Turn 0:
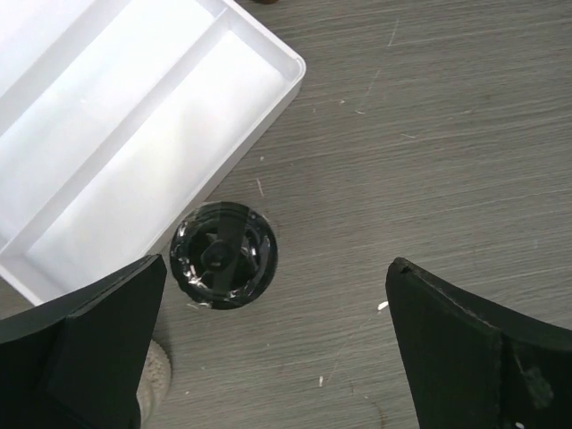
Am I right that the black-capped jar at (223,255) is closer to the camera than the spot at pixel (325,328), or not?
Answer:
Yes
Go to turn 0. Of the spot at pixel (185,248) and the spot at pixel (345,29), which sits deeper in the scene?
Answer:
The spot at pixel (345,29)
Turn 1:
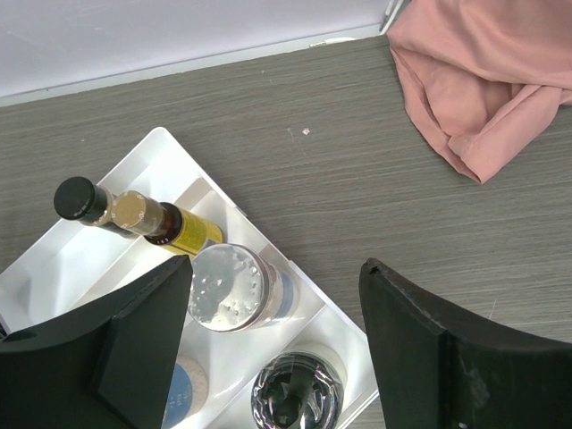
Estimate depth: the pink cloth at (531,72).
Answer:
34.4 cm
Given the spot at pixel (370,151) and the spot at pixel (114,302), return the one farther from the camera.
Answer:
The spot at pixel (370,151)
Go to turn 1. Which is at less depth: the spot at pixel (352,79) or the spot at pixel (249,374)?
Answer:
The spot at pixel (249,374)
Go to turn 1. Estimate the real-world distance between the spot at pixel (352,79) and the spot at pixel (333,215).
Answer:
15.8 cm
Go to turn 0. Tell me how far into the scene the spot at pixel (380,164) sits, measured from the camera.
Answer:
34.0 cm
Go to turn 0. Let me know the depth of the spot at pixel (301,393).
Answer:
31.9 cm
